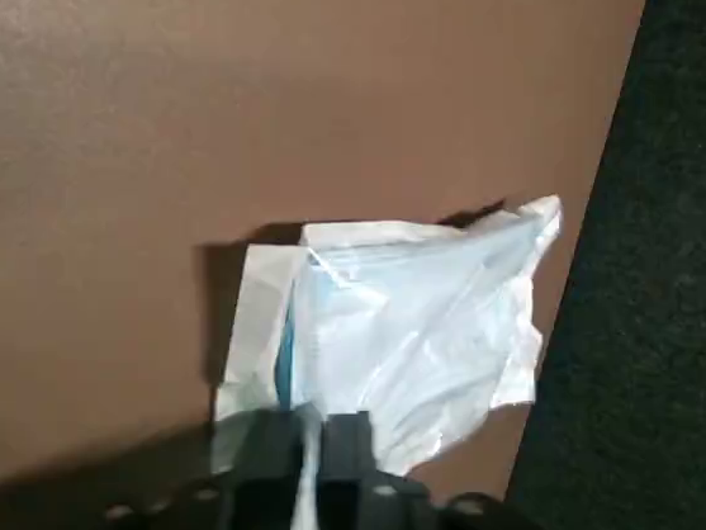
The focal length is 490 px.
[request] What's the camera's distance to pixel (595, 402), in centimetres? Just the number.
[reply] 58.6
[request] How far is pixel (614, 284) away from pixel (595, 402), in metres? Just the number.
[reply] 0.147
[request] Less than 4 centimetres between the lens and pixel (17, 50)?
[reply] no
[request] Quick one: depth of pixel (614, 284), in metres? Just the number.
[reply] 0.556
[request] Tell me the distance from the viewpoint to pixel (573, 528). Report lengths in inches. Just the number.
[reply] 24.6
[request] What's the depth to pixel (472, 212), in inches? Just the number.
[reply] 11.0
